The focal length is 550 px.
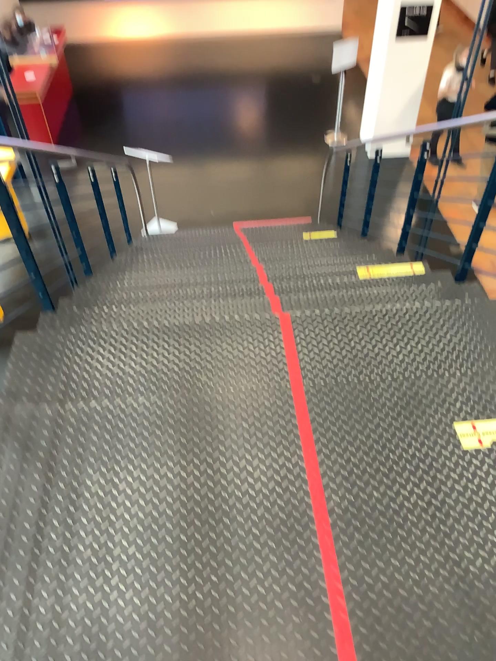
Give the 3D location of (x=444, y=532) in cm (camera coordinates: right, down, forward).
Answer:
(61, 64, 169)

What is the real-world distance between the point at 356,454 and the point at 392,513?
23cm

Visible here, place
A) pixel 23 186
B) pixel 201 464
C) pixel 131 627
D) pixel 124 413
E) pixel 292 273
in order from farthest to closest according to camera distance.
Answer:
pixel 292 273 → pixel 23 186 → pixel 124 413 → pixel 201 464 → pixel 131 627

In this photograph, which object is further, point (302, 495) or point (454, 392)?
point (454, 392)

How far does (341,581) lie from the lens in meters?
1.61

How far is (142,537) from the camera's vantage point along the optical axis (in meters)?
1.71

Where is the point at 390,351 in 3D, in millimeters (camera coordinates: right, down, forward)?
(577, 111, 2211)

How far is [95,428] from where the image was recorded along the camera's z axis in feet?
6.51

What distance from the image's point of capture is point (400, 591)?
1.58m

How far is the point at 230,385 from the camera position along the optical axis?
2104 millimetres

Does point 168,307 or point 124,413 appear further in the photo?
point 168,307

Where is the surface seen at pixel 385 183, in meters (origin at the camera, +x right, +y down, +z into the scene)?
(1.14, -1.16, 4.53)

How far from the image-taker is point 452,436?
192cm

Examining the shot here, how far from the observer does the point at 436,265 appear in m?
3.41

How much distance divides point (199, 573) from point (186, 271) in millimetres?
2282

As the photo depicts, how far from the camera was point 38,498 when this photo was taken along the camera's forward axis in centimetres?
180

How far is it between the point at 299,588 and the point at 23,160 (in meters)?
2.15

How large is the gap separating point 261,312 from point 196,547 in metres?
1.12

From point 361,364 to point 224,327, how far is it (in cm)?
61

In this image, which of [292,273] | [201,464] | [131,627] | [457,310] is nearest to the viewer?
[131,627]

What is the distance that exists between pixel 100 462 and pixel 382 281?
5.61 ft

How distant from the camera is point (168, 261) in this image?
13.2ft
